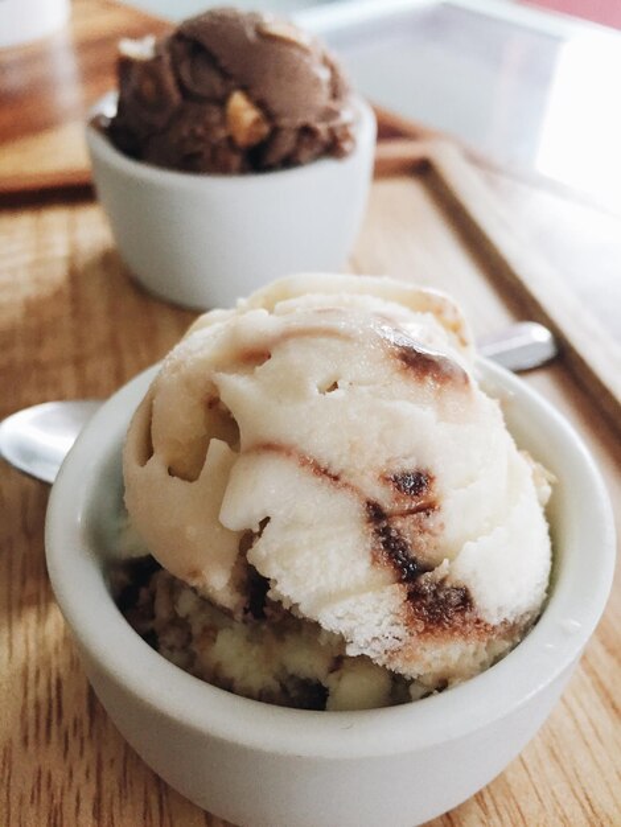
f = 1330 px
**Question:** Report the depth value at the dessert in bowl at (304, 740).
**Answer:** 206mm.

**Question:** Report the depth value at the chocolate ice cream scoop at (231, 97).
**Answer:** 328mm.

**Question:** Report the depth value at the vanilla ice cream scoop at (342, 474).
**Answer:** 217mm.

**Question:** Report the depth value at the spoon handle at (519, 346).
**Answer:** 334mm.

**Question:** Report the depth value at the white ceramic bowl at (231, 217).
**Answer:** 336mm.

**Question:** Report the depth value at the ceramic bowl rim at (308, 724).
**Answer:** 207mm.

